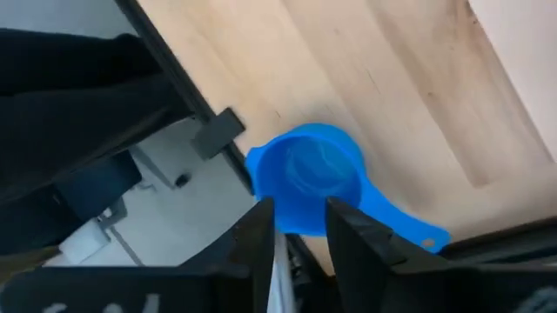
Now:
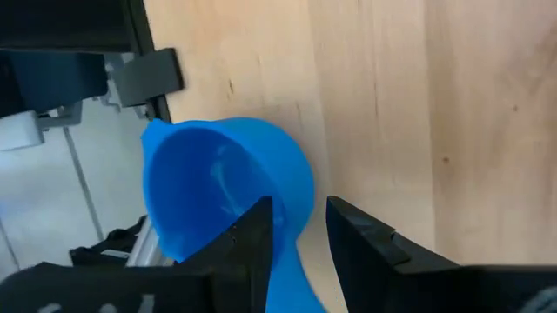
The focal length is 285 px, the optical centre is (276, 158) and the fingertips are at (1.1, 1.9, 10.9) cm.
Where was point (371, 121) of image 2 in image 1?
[376, 94]
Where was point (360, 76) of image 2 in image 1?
[356, 72]
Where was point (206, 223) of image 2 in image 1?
[300, 207]
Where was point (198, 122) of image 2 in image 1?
[280, 135]
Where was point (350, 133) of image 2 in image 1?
[366, 107]
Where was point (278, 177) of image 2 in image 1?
[341, 144]
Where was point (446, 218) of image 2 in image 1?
[447, 128]
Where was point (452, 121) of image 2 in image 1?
[422, 70]
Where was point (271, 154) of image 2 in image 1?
[330, 134]
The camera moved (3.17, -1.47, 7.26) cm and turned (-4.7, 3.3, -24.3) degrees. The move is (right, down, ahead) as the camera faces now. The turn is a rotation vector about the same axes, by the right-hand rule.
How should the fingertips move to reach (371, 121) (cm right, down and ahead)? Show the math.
Match in image 1: (376, 94)
Lens distortion: small, but the point shifts too little to triangulate reliably
Depth by eye ≈ 12.8 cm
Right of the camera = (x − centre x) × depth ÷ focal length = (371 − 276) × 12.8 ÷ 285 = 4.3 cm
Down from the camera = (y − centre y) × depth ÷ focal length = (121 − 158) × 12.8 ÷ 285 = -1.7 cm
From the fingertips = (right, down, depth) − fingertips = (4.3, -1.7, 12.8) − (1.1, 1.9, 10.9) = (3.2, -3.6, 1.9) cm
Would closing now pinch that exact spot? no
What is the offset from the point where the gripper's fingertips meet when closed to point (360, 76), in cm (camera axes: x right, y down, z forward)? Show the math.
Match in image 1: (356, 72)
Lens distortion: small, but the point shifts too little to triangulate reliably
Depth by eye ≈ 12.6 cm
Right of the camera = (x − centre x) × depth ÷ focal length = (360 − 276) × 12.6 ÷ 285 = 3.7 cm
Down from the camera = (y − centre y) × depth ÷ focal length = (76 − 158) × 12.6 ÷ 285 = -3.6 cm
From the fingertips = (right, down, depth) − fingertips = (3.7, -3.6, 12.6) − (1.1, 1.9, 10.9) = (2.6, -5.5, 1.7) cm
Would closing now pinch that exact spot? no
